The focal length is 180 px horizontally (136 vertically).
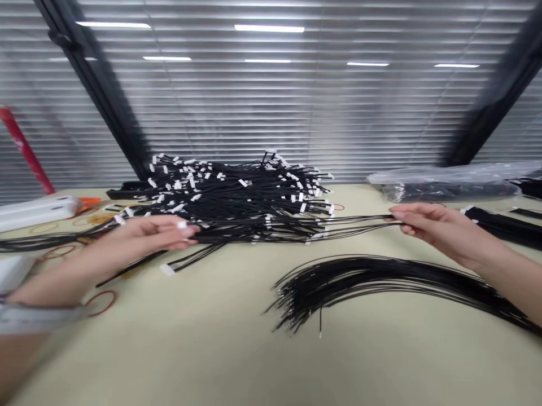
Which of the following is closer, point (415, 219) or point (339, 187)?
point (415, 219)

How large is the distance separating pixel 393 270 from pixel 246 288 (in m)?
0.221

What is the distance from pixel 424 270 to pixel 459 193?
1.098 ft

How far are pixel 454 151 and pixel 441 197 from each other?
0.926 feet

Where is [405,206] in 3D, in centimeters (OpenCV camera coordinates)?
(20.0, 0.6, 25.4)

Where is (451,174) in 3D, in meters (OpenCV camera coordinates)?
(0.471, -0.098, 0.439)

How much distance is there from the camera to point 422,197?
44.0 centimetres

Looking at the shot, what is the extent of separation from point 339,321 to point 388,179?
17.75 inches

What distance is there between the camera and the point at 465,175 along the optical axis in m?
0.431

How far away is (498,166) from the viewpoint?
404 millimetres

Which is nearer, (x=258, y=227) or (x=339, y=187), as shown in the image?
(x=258, y=227)

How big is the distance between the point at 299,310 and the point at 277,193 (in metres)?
0.302

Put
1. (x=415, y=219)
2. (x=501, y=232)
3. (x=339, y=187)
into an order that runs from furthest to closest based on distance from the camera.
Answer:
1. (x=339, y=187)
2. (x=501, y=232)
3. (x=415, y=219)

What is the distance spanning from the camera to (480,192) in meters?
0.423

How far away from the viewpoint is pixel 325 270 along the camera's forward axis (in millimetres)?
266

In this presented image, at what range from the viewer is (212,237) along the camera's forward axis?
0.347 m

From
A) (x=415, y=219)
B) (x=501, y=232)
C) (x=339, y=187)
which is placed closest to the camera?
(x=415, y=219)

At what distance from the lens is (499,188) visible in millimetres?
428

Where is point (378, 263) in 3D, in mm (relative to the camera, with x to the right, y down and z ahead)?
(173, 127, 276)

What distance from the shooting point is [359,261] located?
0.281 m

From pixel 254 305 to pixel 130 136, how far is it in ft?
2.131

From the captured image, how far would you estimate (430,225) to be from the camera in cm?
20.9
